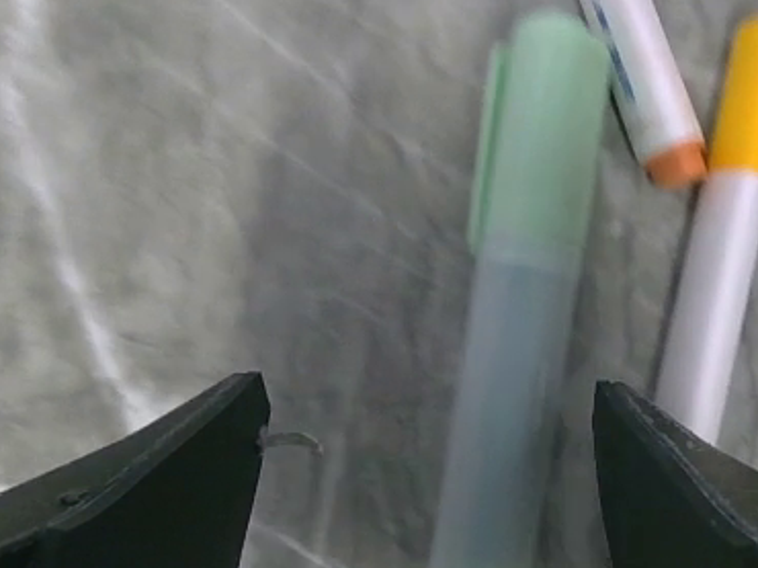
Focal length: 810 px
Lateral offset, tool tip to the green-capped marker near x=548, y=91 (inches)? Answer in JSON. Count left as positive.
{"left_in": -0.8}
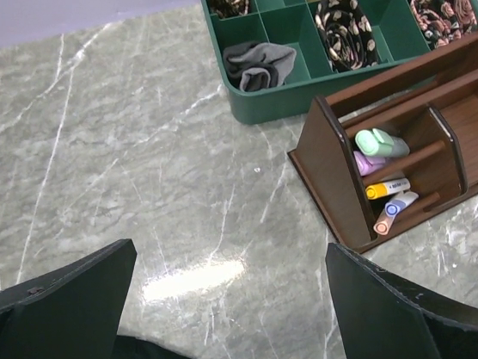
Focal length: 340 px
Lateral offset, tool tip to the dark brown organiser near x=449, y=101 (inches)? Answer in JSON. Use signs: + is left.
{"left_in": -8.1}
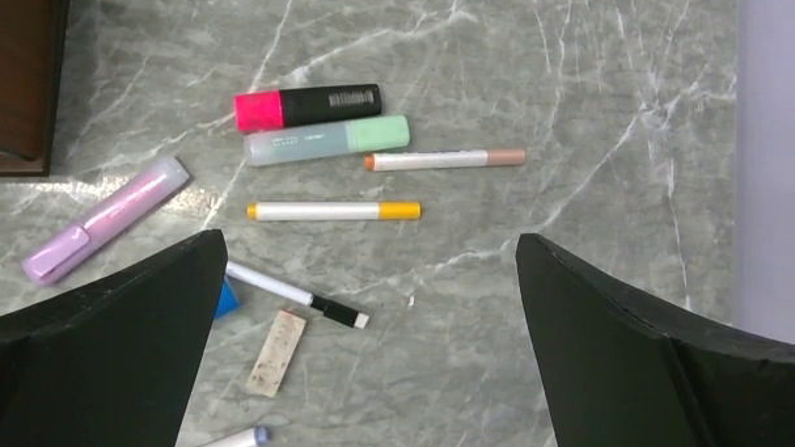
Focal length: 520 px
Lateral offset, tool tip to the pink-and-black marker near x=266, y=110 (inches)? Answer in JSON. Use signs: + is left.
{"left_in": 3.2}
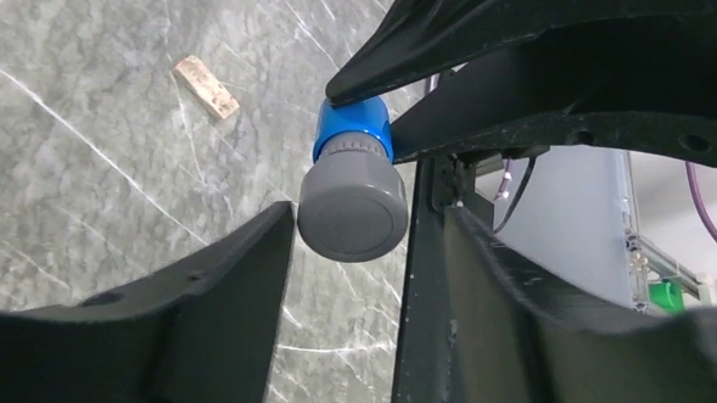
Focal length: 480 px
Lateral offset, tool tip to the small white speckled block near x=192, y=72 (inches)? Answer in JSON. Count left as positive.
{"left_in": 5.9}
